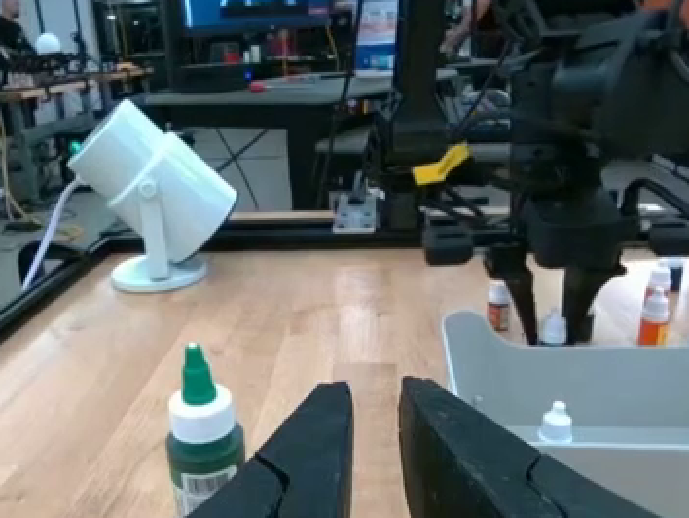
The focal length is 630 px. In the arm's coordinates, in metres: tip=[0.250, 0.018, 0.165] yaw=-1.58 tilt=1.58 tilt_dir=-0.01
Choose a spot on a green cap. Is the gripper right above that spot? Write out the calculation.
Green cap: at (199, 384)
Spot straight below the gripper: below the picture
Error right in the picture ≈ -0.060 m
Error up in the picture ≈ 0.134 m
Picture right, in the arm's axes = (cos(yaw), sin(yaw)) = (cos(-1.58), sin(-1.58)) = (-0.009, -1.000)
Picture up, in the arm's axes = (-sin(yaw), cos(yaw)) = (1.000, -0.009)
Move = error right * picture right + error up * picture up = -0.060 * (-0.009, -1.000) + 0.134 * (1.000, -0.009) = (0.135, 0.059) m
New position = tip + move = (0.250, 0.018) + (0.135, 0.059) = (0.385, 0.077) m
Distance to move = sqrt(0.135^2 + 0.059^2) = 0.147 m
Lined up (within 0.02 m)? 0.147 >= 0.02, so no
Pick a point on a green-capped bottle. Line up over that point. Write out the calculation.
Green-capped bottle: at (209, 437)
Spot straight below the gripper: below the picture
Error right in the picture ≈ -0.057 m
Error up in the picture ≈ 0.128 m
Picture right, in the arm's axes = (cos(yaw), sin(yaw)) = (cos(-1.58), sin(-1.58)) = (-0.009, -1.000)
Picture up, in the arm's axes = (-sin(yaw), cos(yaw)) = (1.000, -0.009)
Move = error right * picture right + error up * picture up = -0.057 * (-0.009, -1.000) + 0.128 * (1.000, -0.009) = (0.129, 0.056) m
New position = tip + move = (0.250, 0.018) + (0.129, 0.056) = (0.379, 0.074) m
Distance to move = sqrt(0.129^2 + 0.056^2) = 0.141 m
Lined up to begin with (within 0.02 m)? 0.141 >= 0.02, so no
